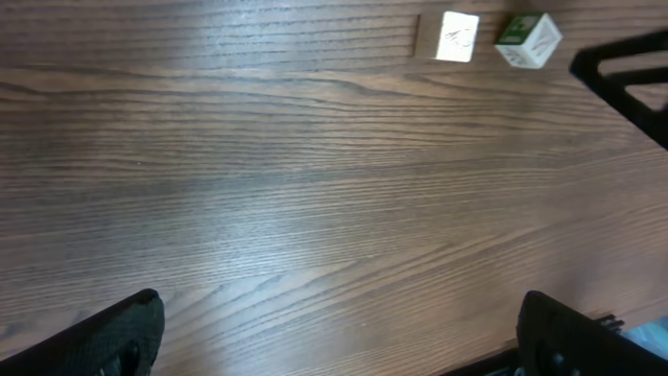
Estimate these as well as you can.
fingertip closer (the tilted block at (527, 41) or the white block at (458, 37)):
the white block
